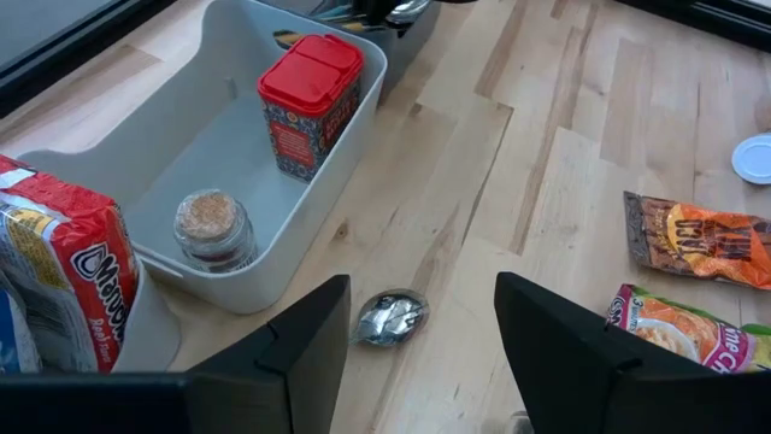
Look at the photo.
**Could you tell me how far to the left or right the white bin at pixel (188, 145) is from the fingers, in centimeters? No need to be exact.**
17 centimeters left.

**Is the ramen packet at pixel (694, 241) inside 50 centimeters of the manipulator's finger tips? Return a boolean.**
True

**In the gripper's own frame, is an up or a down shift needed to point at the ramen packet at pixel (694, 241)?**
The gripper should go down.

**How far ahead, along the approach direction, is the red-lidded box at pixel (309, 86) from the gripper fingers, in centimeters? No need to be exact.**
Something like 15 centimeters.

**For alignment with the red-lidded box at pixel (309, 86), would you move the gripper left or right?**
Pretty sure it's left.

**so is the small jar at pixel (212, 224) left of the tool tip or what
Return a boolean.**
True

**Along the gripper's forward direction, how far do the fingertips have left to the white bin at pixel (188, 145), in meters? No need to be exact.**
Around 0.21 meters to go.

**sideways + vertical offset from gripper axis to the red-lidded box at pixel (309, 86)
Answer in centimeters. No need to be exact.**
Shift 6 centimeters left and 5 centimeters up.

